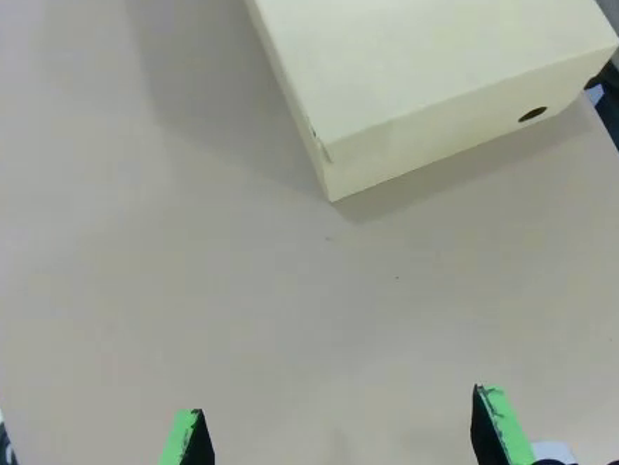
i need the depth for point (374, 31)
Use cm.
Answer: Roughly 29.0 centimetres from the viewpoint.
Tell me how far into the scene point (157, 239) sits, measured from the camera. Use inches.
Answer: Close to 15.9 inches.
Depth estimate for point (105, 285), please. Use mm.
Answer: I'd say 403 millimetres.
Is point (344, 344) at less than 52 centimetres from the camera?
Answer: Yes.
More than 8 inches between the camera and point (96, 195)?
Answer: Yes.
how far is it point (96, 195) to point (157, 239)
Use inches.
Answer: roughly 2.9 inches
